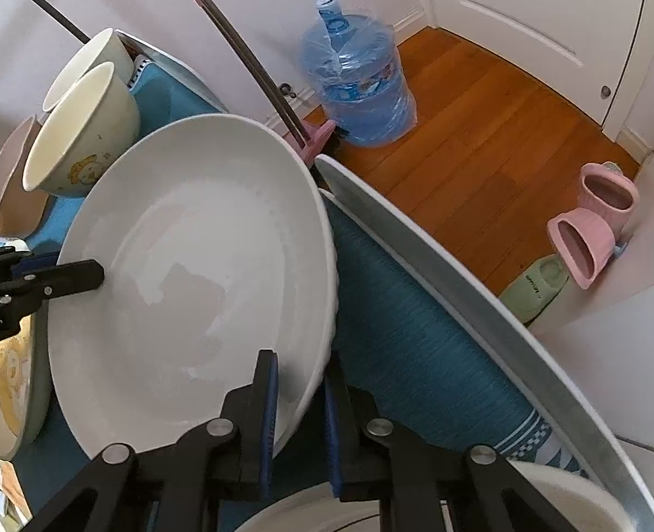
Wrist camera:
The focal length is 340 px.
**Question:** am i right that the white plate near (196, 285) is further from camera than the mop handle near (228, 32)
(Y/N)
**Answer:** N

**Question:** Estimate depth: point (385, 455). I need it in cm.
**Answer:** I'd estimate 6.9cm.

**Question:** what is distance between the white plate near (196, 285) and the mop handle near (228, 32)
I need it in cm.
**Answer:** They're about 63.1cm apart.

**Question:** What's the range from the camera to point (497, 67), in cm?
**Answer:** Looks like 103.0cm.

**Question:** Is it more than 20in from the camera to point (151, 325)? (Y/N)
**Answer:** N

